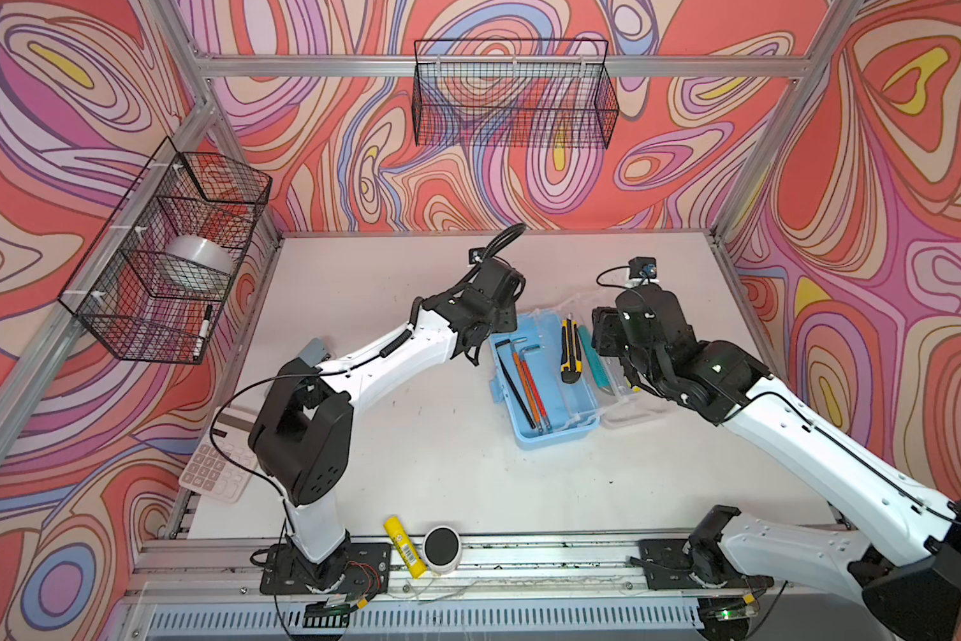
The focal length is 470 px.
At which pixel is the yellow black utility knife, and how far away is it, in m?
(571, 369), 0.881 m
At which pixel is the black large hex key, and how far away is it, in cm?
(499, 345), 101.4 cm
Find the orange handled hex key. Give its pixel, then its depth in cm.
(541, 416), 91.0 cm
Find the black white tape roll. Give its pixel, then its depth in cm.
(441, 545), 72.4 cm
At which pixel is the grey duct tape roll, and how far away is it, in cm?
(201, 250), 75.5 cm
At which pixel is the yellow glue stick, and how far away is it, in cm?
(417, 566), 73.2 cm
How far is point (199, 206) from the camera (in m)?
0.773
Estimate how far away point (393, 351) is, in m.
0.539
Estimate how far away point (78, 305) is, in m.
0.614
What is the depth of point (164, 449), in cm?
83.0
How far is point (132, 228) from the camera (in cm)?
71.3
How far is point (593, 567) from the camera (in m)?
0.762
